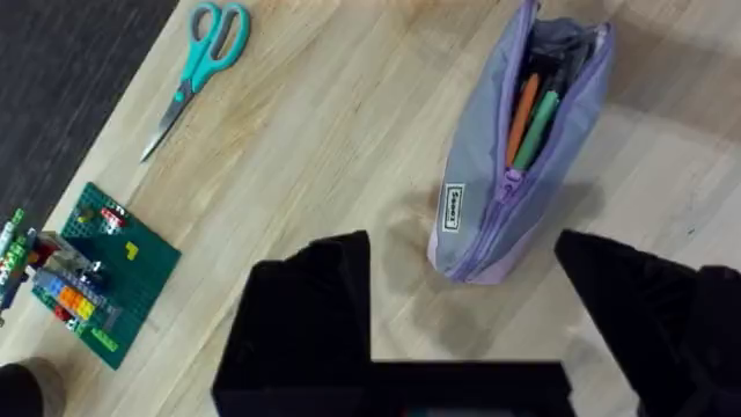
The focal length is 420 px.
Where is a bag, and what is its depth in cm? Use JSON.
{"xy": [494, 196], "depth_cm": 29.0}
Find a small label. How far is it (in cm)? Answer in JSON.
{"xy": [454, 189], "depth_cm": 32.1}
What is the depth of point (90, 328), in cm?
49.4
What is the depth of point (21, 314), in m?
0.534
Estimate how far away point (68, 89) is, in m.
1.635
